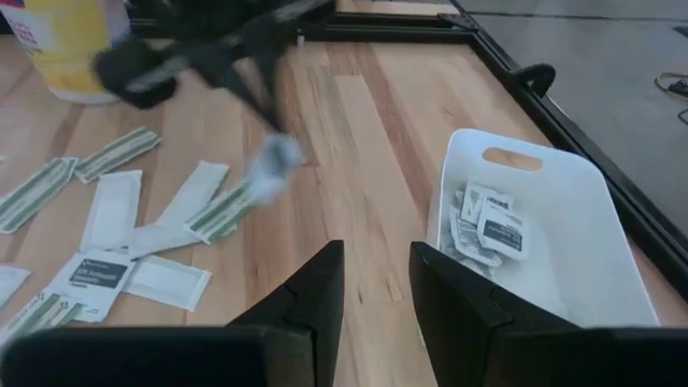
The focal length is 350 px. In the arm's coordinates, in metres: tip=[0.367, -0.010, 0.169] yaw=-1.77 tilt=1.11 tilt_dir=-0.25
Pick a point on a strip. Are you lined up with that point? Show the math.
Strip: pixel (140, 141)
Spot straight below the gripper: below the image
Error right in the image ≈ -0.218 m
Error up in the image ≈ 0.230 m
Image right, in the arm's axes = (cos(yaw), sin(yaw)) = (cos(-1.77), sin(-1.77)) = (-0.198, -0.980)
Image up, in the arm's axes = (-sin(yaw), cos(yaw)) = (0.980, -0.198)
Move = error right × image right + error up × image up = -0.218 × (-0.198, -0.980) + 0.230 × (0.980, -0.198) = (0.269, 0.168) m
Goal = tip + move = (0.367, -0.010) + (0.269, 0.168) = (0.636, 0.158) m
Length of the move = √(0.269² + 0.168²) = 0.317 m
Lined up (within 0.02 m)? 0.317 ≥ 0.02, so no
